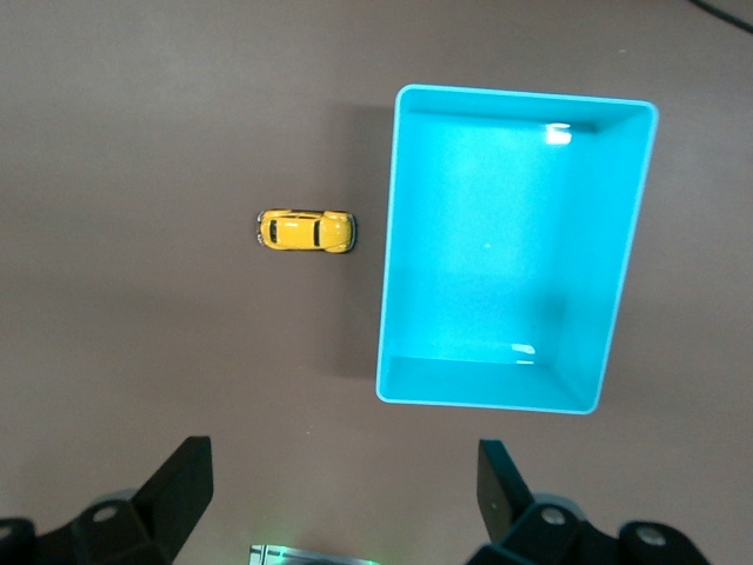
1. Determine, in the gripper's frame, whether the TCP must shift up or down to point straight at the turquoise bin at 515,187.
up
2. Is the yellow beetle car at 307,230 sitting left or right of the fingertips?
left
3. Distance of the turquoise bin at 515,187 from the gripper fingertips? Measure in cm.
43.6
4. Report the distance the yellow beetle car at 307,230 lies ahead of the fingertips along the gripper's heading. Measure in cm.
35.8
